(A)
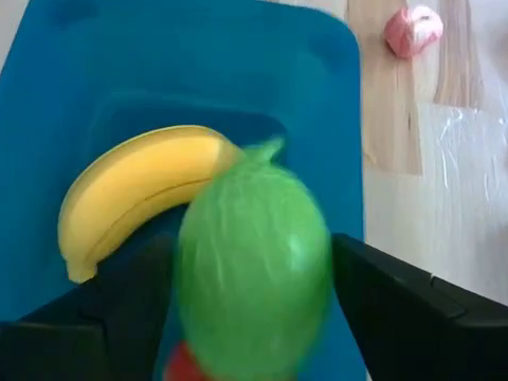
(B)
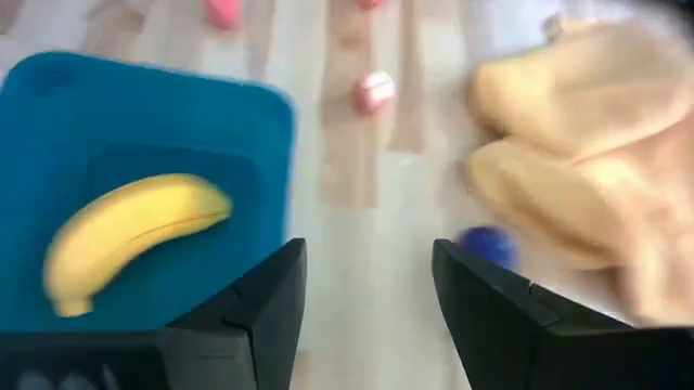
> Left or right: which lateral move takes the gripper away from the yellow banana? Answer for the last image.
right
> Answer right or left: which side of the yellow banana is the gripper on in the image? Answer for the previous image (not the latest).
right
